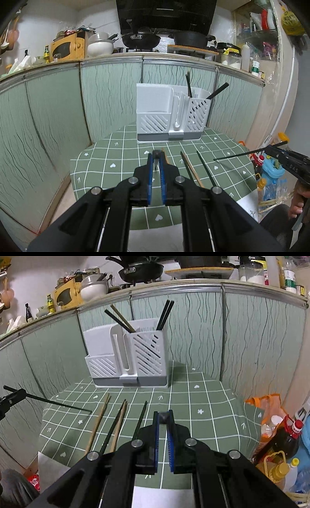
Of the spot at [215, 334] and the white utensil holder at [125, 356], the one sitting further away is the spot at [215, 334].
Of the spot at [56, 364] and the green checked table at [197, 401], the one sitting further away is the spot at [56, 364].
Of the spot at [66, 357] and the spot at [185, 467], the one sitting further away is the spot at [66, 357].
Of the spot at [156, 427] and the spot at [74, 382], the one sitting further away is the spot at [74, 382].
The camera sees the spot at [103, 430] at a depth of 11 inches.
